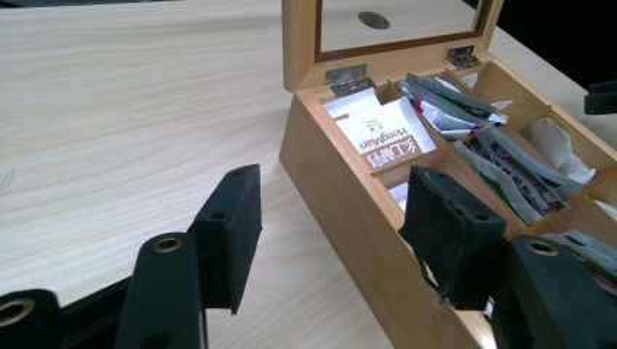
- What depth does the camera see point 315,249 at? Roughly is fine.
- ~23 centimeters.
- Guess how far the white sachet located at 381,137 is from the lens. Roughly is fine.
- ~22 centimeters.
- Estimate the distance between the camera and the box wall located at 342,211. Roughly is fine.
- ~21 centimeters.
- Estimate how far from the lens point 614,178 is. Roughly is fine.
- ~25 centimeters.
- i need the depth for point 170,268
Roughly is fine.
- ~6 centimeters.
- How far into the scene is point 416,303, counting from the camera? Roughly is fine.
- ~17 centimeters.
